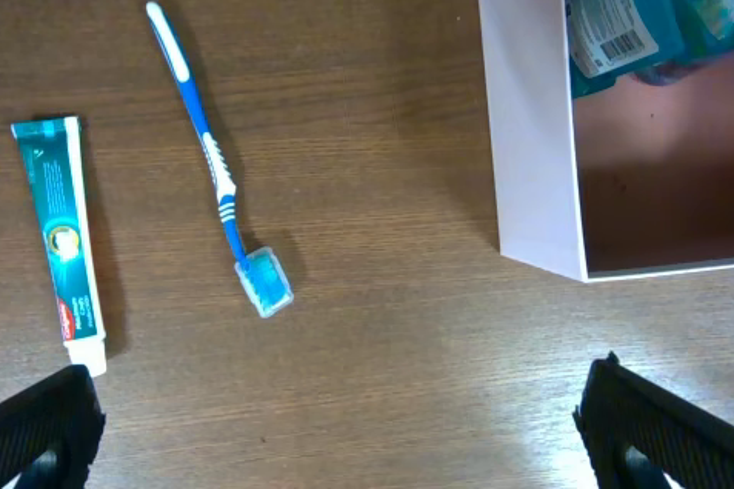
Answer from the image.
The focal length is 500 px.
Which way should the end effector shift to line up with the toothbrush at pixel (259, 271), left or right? left
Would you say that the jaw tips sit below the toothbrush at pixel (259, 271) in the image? yes
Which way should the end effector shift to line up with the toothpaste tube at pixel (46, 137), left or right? left
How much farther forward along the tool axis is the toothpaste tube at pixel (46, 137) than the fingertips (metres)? 0.195
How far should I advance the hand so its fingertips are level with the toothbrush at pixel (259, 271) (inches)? 6.9
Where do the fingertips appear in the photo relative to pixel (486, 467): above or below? above
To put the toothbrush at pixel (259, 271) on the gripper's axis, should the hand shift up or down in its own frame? down
